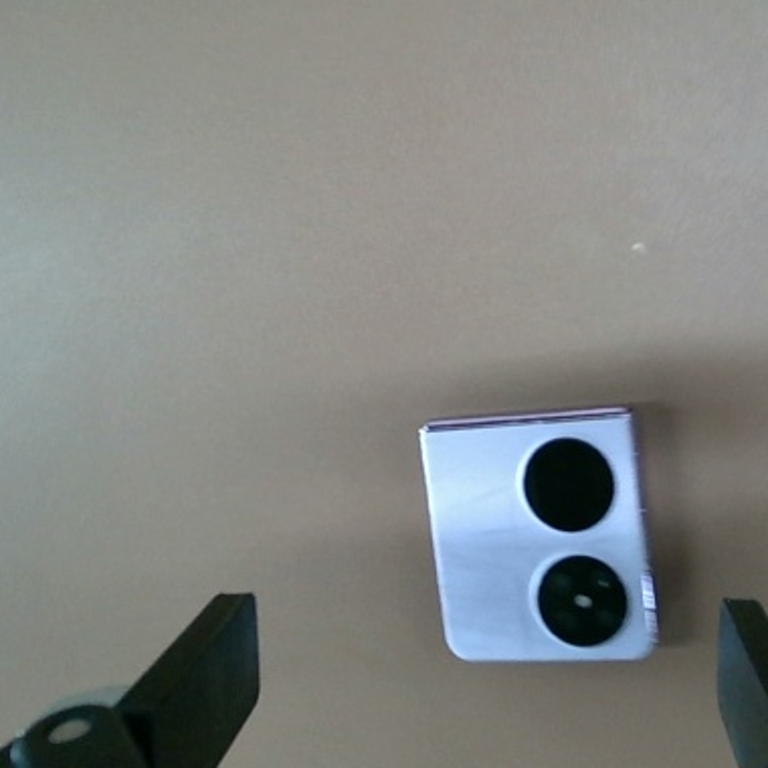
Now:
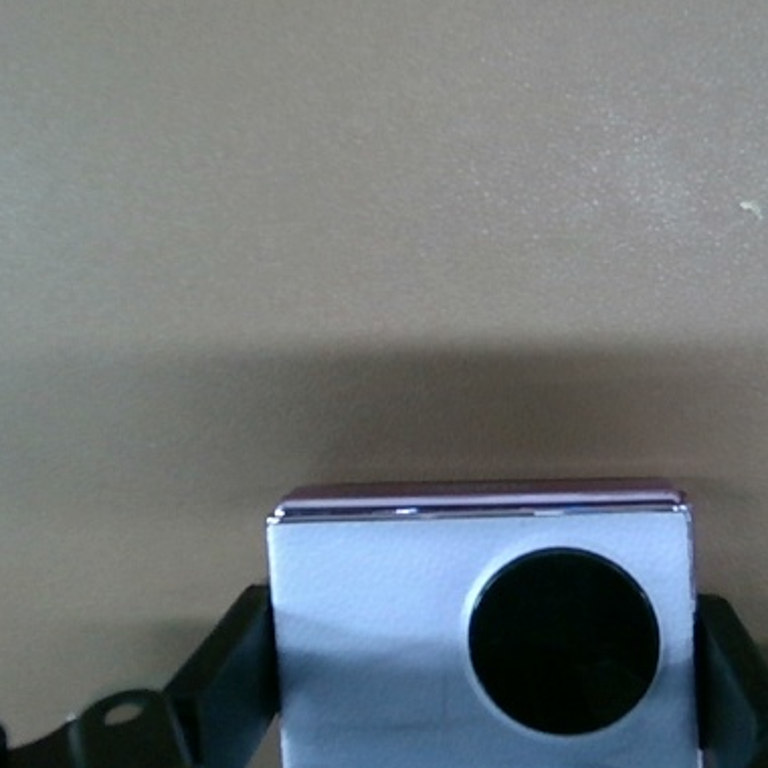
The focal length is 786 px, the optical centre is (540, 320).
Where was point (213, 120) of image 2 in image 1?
[357, 237]
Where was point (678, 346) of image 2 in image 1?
[610, 326]
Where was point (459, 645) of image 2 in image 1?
[517, 489]
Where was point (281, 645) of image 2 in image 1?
[431, 494]
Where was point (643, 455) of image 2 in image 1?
[599, 386]
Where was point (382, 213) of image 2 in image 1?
[449, 274]
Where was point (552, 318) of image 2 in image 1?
[543, 319]
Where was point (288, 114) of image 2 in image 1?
[394, 229]
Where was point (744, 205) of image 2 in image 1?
[635, 246]
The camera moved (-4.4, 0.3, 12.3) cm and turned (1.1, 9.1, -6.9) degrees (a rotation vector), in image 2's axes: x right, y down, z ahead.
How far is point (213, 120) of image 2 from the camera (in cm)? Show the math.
In image 1: (357, 237)
Lens distortion: small
With the camera's turn undone = (357, 237) rotated by (-1.1, -9.1, 6.9) degrees = (231, 218)
Disparity in y = 218 − 120 = 98 px
Pixels from centre = 218 − 320 = -102 px
Depth = (focal length × move down − pixels from centre × move ahead) / disparity = (786 × 0.3 − (-102) × 12.3) / 98 = (235.8 − (-1254.6)) / 98 = 1490.4 / 98 = 15.2 cm
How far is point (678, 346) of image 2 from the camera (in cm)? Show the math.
In image 1: (610, 326)
Lens distortion: small
With the camera's turn undone = (610, 326) rotated by (-1.1, -9.1, 6.9) degrees = (483, 342)
Disparity in x = 483 − 678 = -195 px
Pixels from centre = 483 − 540 = -57 px
Depth = (focal length × move right − pixels from centre × move ahead) / disparity = (786 × (-4.4) − (-57) × 12.3) / (-195) = (-3458.4 − (-701.1)) / (-195) = -2757.3 / (-195) = 14.1 cm
